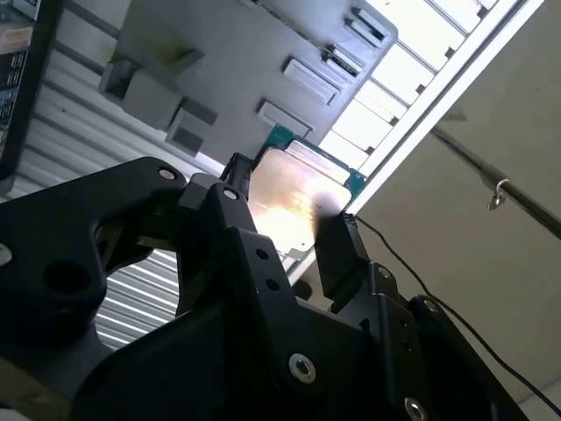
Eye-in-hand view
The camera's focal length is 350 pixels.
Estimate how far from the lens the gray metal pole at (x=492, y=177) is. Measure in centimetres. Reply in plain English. Looking through the camera, the gray metal pole at (x=492, y=177) is about 52.0 cm away.
